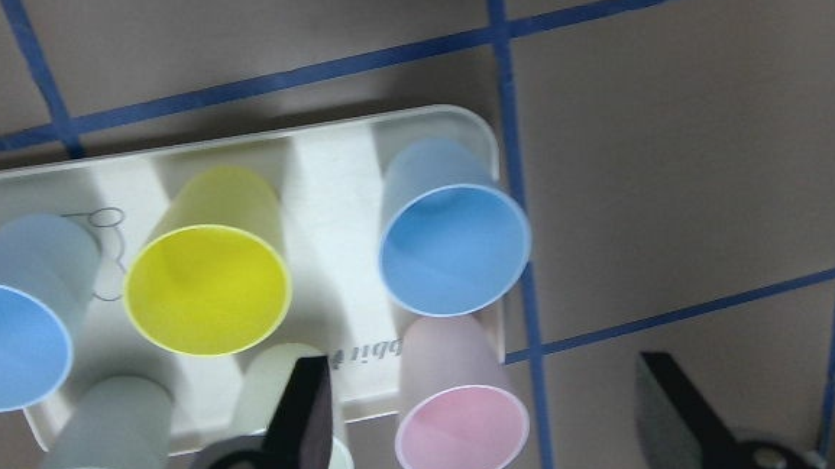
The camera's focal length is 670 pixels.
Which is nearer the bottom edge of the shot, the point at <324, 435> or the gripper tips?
the point at <324, 435>
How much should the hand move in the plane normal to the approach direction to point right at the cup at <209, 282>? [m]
left 0.126 / down 0.035
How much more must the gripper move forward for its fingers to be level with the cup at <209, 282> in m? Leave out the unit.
0.177
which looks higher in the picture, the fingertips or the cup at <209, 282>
the cup at <209, 282>
